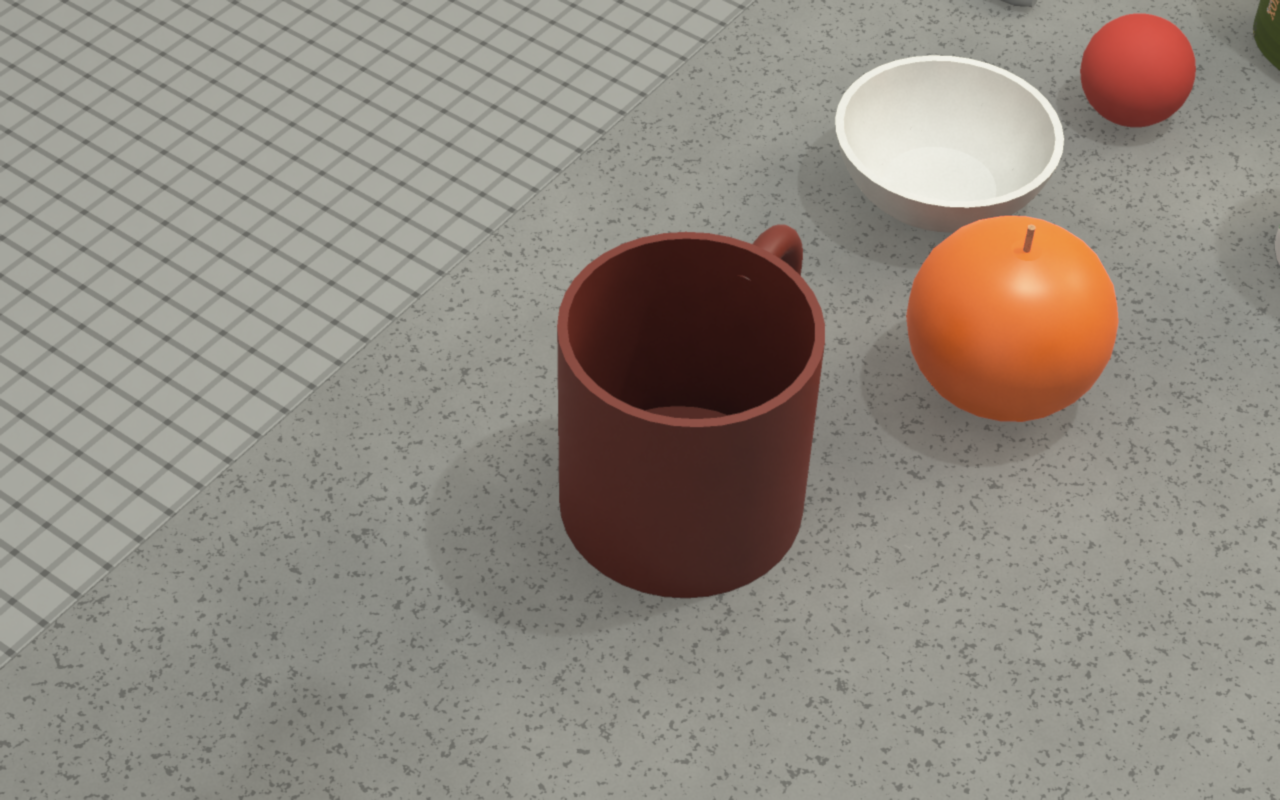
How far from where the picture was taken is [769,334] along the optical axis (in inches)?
26.36

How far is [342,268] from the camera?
5.653ft

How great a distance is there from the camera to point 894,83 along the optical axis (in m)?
0.79

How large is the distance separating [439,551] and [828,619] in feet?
0.41

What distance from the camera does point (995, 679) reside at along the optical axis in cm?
64.7

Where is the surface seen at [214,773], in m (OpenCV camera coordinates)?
(-0.124, 0.109, 0.619)

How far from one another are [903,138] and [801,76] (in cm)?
5.7

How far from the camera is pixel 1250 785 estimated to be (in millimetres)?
624

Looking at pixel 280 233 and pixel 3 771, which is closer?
pixel 3 771

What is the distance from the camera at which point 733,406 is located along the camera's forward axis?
2.316 feet

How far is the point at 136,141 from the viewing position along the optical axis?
71.60 inches

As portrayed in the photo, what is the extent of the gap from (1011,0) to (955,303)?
22.9 cm

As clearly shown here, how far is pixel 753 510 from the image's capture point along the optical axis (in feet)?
2.10

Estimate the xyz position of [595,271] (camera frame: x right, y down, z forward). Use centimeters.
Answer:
(-1.4, -3.9, 64.5)

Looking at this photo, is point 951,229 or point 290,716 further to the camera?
point 951,229

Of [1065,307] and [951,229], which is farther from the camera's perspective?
[951,229]

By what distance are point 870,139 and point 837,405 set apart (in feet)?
0.41
